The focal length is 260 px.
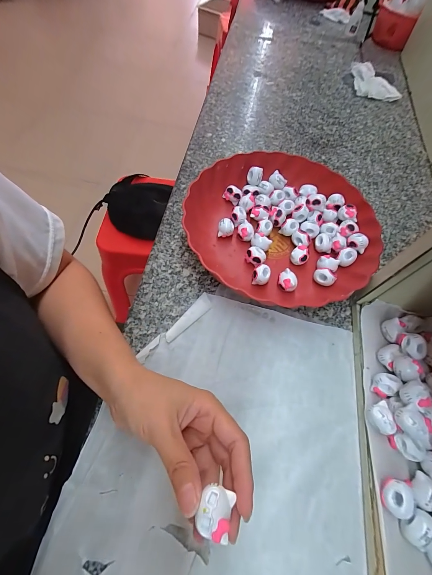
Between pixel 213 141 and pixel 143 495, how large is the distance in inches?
20.14

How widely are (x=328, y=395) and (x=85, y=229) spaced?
0.70m

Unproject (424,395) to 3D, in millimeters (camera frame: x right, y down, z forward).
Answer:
(182, 94, 225)

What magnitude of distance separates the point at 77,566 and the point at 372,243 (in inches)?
16.81

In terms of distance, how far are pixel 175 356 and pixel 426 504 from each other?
0.805 ft

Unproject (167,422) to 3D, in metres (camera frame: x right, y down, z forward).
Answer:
(-0.034, 0.094, 0.179)

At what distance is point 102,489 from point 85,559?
0.143 feet

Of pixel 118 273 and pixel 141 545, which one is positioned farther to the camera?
pixel 118 273

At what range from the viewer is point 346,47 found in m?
0.72

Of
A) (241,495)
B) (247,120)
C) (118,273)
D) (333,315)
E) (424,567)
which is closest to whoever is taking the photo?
(241,495)

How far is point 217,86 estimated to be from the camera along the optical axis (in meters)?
0.56

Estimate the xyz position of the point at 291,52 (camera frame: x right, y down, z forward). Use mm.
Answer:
(200, -622, 682)

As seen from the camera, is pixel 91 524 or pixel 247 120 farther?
pixel 247 120

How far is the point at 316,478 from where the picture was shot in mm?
233

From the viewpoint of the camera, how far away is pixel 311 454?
0.793 ft

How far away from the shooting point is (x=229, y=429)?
18.1 centimetres

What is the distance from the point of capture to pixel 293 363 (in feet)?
0.93

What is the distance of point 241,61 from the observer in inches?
24.38

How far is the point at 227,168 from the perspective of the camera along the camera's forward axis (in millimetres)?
374

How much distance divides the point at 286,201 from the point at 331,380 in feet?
0.81

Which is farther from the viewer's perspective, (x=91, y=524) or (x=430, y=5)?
(x=430, y=5)

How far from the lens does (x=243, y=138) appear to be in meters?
0.48

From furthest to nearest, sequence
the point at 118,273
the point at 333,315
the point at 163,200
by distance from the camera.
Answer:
the point at 118,273 → the point at 163,200 → the point at 333,315
